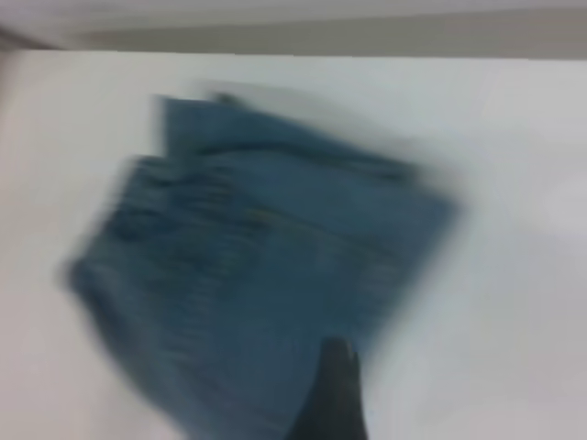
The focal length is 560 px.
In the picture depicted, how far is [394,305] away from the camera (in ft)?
1.213

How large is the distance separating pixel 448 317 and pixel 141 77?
15.45 inches

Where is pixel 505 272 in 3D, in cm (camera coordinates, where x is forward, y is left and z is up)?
(33.3, -12.8, -2.9)

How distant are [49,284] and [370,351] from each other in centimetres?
37.3

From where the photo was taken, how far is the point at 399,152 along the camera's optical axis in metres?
0.389

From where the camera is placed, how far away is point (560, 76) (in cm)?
32.7

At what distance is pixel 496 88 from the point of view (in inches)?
13.81

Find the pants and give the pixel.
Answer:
(266,275)

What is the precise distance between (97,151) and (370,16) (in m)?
0.309

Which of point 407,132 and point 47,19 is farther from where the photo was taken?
point 47,19

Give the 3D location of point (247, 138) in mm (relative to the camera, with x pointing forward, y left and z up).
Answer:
(458, 34, 71)

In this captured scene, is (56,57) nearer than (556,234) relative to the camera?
No

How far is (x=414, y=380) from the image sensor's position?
35.9 centimetres

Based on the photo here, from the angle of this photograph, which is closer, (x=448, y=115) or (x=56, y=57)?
(x=448, y=115)

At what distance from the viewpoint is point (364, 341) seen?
373 millimetres

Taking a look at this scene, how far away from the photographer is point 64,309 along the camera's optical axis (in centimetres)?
56.6

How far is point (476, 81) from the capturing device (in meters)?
0.360

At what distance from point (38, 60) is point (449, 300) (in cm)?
58.4
